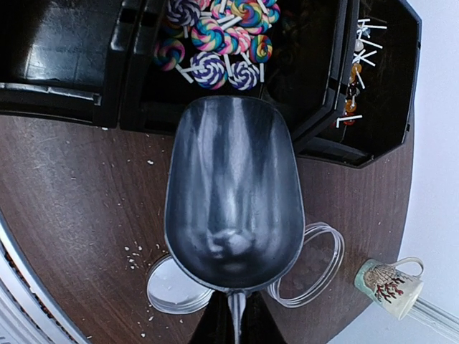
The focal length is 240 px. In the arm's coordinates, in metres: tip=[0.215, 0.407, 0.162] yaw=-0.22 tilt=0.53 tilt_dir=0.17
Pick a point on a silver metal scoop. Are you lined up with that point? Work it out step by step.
Silver metal scoop: at (234, 218)
Going straight down, the gripper lands at: (161, 199)
Error right in the image ≈ 0.010 m
Error up in the image ≈ 0.030 m (measured in the arm's xy plane; from this camera angle, the point appears below the landing spot)
Image right, in the arm's axes = (cos(yaw), sin(yaw)) = (cos(-0.22), sin(-0.22)) = (0.976, -0.218)
Image up, in the arm's axes = (-sin(yaw), cos(yaw)) = (0.218, 0.976)
Move = error right × image right + error up × image up = 0.010 × (0.976, -0.218) + 0.030 × (0.218, 0.976) = (0.016, 0.027) m
Target = tip + move = (0.215, 0.407) + (0.016, 0.027) = (0.231, 0.434) m
Distance to move = √(0.016² + 0.027²) = 0.031 m
Lined up (within 0.02 m)? 0.031 ≥ 0.02, so no
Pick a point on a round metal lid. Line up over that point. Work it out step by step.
Round metal lid: at (174, 294)
Going straight down, the gripper lands at: (161, 199)
Error right in the image ≈ 0.000 m
Error up in the image ≈ -0.116 m
Image right, in the arm's axes = (cos(yaw), sin(yaw)) = (cos(-0.22), sin(-0.22)) = (0.976, -0.218)
Image up, in the arm's axes = (-sin(yaw), cos(yaw)) = (0.218, 0.976)
Move = error right × image right + error up × image up = 0.000 × (0.976, -0.218) + (-0.116) × (0.218, 0.976) = (-0.025, -0.113) m
Target = tip + move = (0.215, 0.407) + (-0.025, -0.113) = (0.190, 0.294) m
Distance to move = √((-0.025)² + (-0.113)²) = 0.116 m
Lined up to begin with (within 0.02 m)? 0.116 ≥ 0.02, so no
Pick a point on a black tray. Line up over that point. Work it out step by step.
Black tray: at (66, 46)
Going straight down, the gripper lands at: (161, 199)
Error right in the image ≈ -0.076 m
Error up in the image ≈ 0.139 m
Image right, in the arm's axes = (cos(yaw), sin(yaw)) = (cos(-0.22), sin(-0.22)) = (0.976, -0.218)
Image up, in the arm's axes = (-sin(yaw), cos(yaw)) = (0.218, 0.976)
Move = error right × image right + error up × image up = -0.076 × (0.976, -0.218) + 0.139 × (0.218, 0.976) = (-0.044, 0.152) m
Target = tip + move = (0.215, 0.407) + (-0.044, 0.152) = (0.171, 0.559) m
Distance to move = √((-0.044)² + 0.152²) = 0.158 m
Lined up to begin with (within 0.02 m)? 0.158 ≥ 0.02, so no
